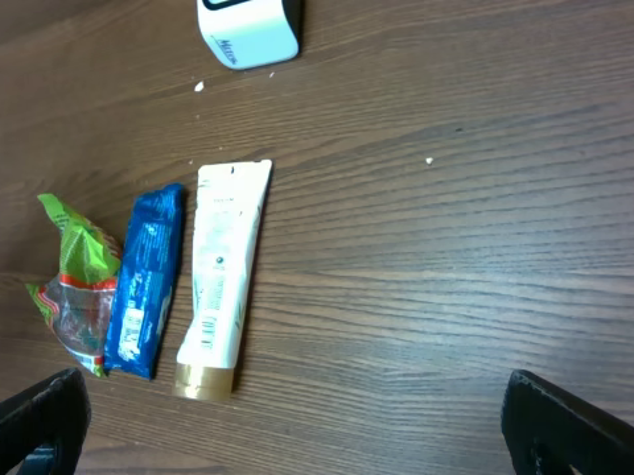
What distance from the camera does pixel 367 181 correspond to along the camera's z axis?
36.3 centimetres

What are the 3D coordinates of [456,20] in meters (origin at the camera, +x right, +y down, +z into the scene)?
(0.118, -0.184, 0.367)

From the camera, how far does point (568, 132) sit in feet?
1.028

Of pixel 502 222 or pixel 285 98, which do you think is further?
pixel 285 98

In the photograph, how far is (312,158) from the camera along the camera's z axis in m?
0.388

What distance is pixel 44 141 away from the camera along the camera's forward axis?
55.1 centimetres

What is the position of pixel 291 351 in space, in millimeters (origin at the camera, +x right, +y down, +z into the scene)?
(-22, 94, 352)

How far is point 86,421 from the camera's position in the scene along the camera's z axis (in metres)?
0.094

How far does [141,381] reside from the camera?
400mm

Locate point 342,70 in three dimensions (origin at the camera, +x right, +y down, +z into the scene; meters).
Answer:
(0.023, -0.155, 0.398)

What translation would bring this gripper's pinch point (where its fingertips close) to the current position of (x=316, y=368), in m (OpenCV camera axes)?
(0.005, 0.070, 0.246)

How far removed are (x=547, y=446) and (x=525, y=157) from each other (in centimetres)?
28.0

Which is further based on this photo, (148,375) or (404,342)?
(148,375)

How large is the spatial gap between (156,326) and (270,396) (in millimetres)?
126

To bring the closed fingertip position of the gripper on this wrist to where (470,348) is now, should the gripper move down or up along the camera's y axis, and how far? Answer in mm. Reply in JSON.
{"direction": "down", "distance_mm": 43}

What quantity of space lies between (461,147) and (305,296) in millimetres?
172

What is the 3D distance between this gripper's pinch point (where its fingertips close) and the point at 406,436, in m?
0.245

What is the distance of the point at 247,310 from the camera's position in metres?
0.376

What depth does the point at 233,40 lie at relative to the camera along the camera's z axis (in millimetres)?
404

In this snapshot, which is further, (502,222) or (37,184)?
(37,184)

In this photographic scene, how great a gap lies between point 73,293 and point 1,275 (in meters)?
0.220

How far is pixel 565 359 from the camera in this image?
11.09 inches

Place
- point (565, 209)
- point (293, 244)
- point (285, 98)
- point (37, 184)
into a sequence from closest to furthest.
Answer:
1. point (565, 209)
2. point (293, 244)
3. point (285, 98)
4. point (37, 184)

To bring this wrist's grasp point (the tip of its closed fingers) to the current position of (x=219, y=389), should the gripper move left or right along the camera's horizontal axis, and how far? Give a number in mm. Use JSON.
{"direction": "left", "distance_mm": 70}

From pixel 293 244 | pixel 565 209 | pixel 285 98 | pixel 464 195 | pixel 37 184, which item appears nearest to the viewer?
pixel 565 209

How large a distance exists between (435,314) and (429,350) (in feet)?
0.085

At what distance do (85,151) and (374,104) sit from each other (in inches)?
14.36
